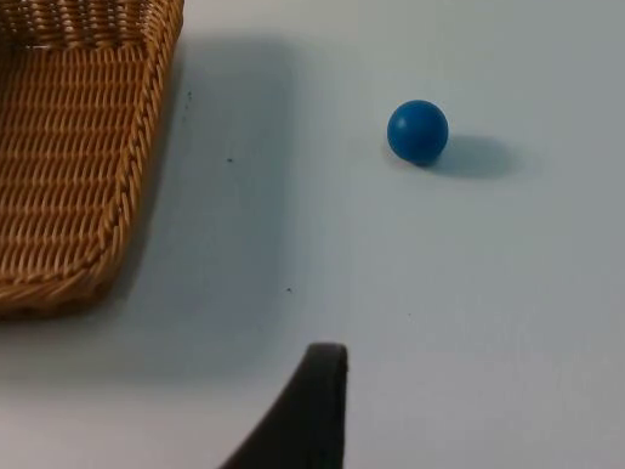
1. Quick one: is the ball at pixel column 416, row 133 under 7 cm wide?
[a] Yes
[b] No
[a]
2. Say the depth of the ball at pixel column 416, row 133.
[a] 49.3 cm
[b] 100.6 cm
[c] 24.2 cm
[a]
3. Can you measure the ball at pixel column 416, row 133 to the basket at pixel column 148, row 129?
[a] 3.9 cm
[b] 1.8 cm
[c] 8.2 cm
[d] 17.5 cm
[d]
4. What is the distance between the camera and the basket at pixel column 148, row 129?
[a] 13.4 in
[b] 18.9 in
[b]
